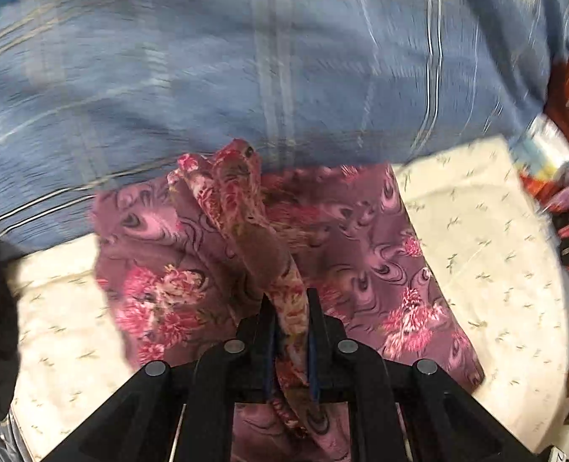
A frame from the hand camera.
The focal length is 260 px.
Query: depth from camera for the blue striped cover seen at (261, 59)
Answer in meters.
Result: Looks like 0.157 m.
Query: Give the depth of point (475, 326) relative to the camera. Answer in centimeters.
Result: Close to 17.5 cm.
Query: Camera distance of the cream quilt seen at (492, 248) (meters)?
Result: I'd estimate 0.205 m.
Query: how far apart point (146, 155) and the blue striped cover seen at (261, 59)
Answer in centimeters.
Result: About 11.7 cm apart.
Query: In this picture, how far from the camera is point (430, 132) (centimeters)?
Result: Point (430, 132) sits about 24.3 cm away.
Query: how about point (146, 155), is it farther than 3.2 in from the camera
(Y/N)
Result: Y
